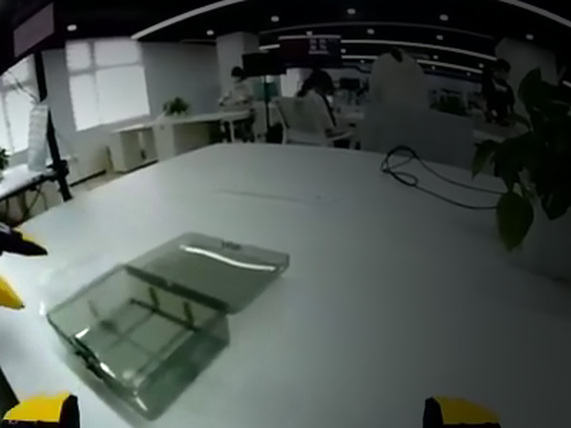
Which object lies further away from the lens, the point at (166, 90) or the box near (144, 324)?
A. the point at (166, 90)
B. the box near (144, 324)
A
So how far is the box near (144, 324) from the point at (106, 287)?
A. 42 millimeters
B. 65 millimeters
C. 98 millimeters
B
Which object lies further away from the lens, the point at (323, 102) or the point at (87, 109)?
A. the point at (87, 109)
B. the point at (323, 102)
A
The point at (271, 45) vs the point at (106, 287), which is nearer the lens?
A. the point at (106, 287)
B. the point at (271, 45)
A
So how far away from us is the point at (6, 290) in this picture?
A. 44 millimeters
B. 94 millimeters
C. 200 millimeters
C
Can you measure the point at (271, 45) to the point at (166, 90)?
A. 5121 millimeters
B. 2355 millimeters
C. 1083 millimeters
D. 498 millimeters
B
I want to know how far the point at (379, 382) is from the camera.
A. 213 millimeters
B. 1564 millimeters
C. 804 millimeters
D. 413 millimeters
A
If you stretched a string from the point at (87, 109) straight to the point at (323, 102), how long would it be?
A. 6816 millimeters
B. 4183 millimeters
B
